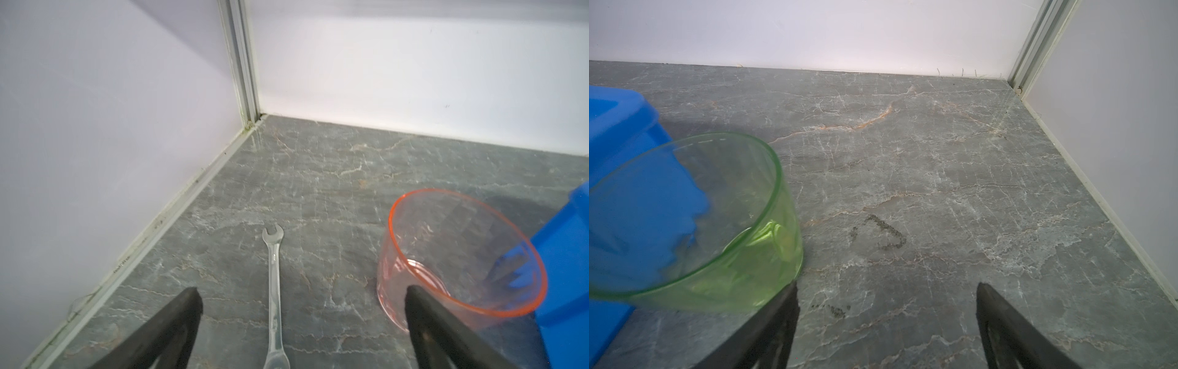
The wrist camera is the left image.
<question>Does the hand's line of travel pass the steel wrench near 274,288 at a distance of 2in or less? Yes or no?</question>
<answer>No</answer>
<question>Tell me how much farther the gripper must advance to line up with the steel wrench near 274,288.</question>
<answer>About 3.0in along the axis.</answer>
